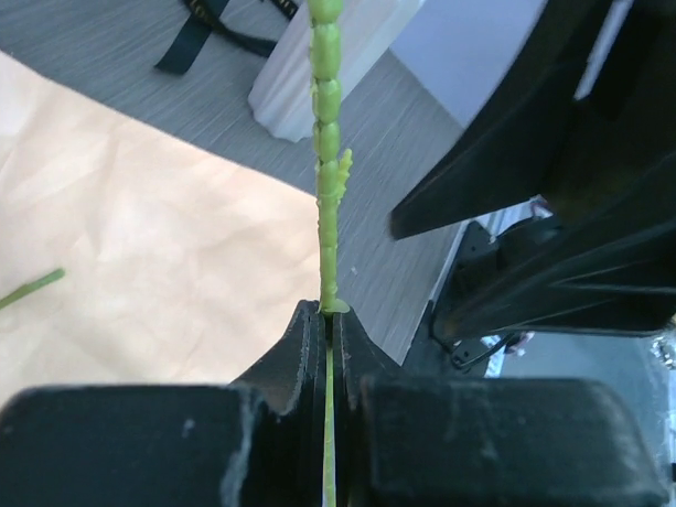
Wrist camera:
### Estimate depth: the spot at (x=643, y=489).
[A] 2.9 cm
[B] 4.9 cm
[A]

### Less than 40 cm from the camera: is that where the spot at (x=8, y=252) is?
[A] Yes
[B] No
[A]

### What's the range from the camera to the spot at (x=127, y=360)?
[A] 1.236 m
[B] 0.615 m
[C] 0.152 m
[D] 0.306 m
[D]

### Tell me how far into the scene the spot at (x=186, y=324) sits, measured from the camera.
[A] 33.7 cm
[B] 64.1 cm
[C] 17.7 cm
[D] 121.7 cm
[A]

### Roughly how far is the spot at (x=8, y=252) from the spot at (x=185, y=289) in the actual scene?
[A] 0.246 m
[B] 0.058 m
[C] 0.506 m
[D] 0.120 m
[D]

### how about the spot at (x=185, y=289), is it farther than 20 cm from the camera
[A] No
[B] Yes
[B]

